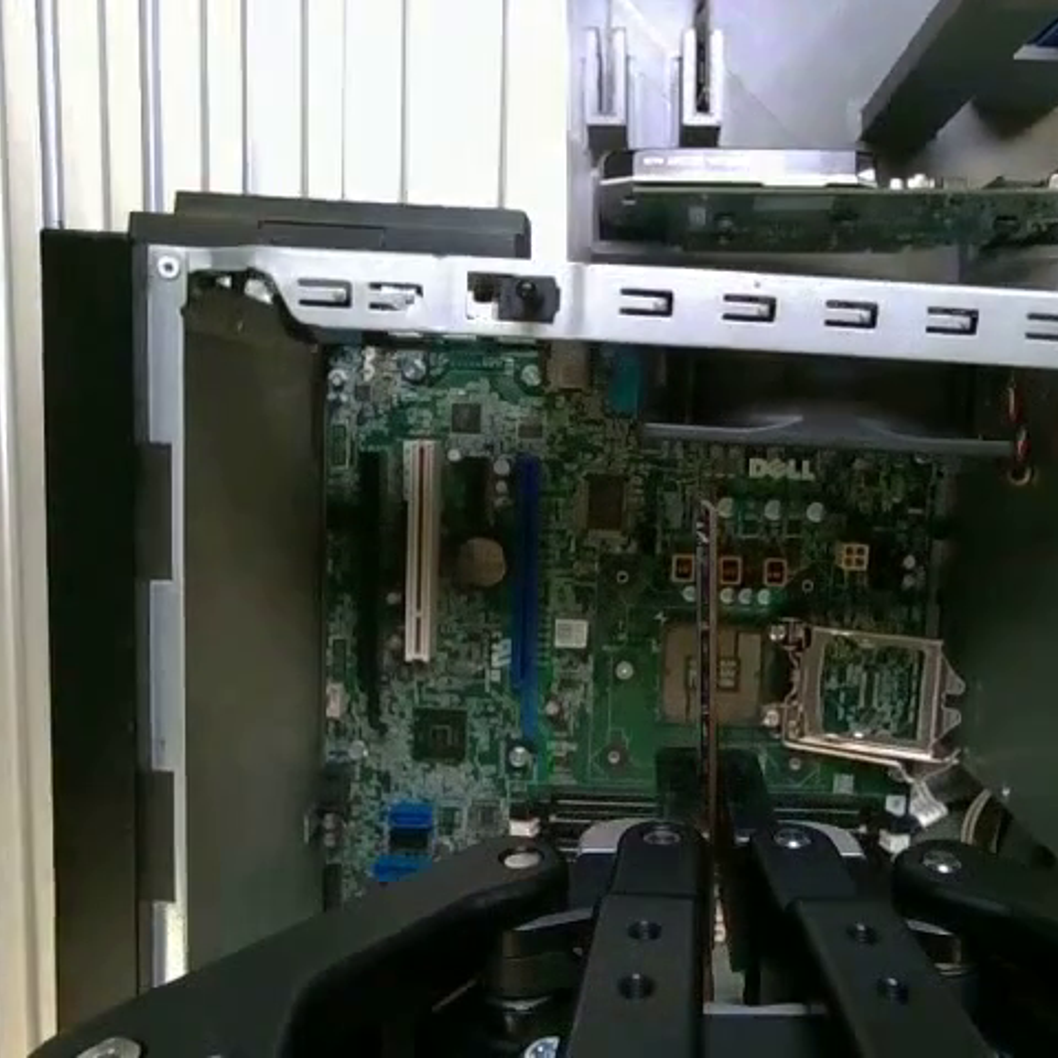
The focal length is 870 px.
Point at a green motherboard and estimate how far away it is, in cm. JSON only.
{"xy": [514, 560], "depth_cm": 35.0}
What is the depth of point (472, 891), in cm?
10.6
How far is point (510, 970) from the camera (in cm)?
10.6
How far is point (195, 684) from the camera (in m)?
0.212
